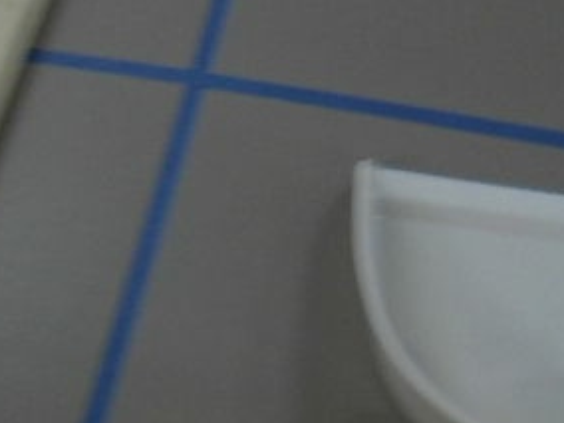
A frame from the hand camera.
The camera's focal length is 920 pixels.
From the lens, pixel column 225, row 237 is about 0.433 m away.
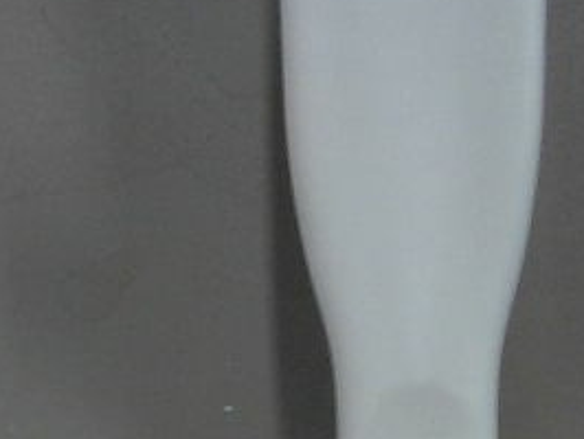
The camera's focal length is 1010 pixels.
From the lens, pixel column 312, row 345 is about 0.242 m away.
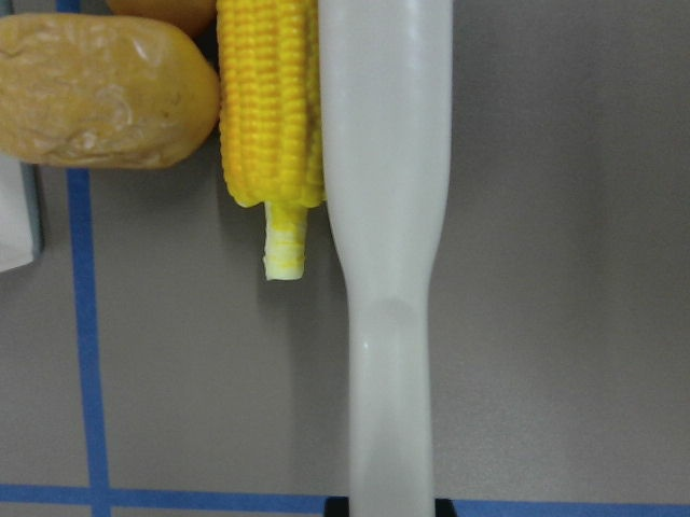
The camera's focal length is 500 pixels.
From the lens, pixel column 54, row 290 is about 0.230 m away.
